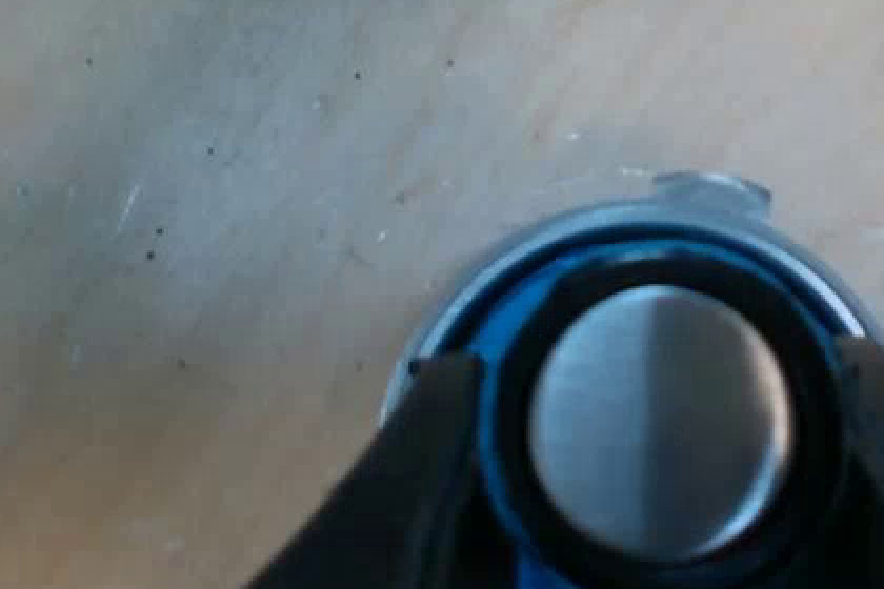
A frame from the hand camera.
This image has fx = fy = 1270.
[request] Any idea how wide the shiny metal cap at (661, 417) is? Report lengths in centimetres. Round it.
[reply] The shiny metal cap at (661, 417) measures 2 cm across.
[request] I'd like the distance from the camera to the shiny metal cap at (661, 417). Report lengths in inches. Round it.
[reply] Seen from the camera, the shiny metal cap at (661, 417) lies at a depth of 3 in.
